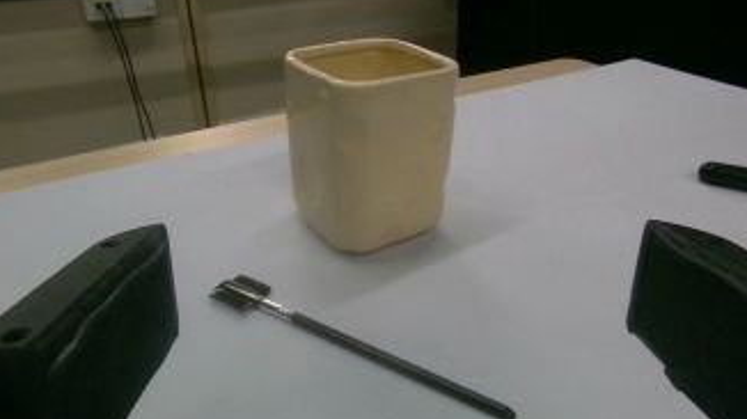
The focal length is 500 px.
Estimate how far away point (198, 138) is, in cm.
50.6
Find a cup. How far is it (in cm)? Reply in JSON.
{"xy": [374, 143], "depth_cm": 25.8}
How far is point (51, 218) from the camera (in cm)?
34.0
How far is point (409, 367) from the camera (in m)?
0.229
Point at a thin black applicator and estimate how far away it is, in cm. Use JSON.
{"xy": [360, 351], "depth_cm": 23.9}
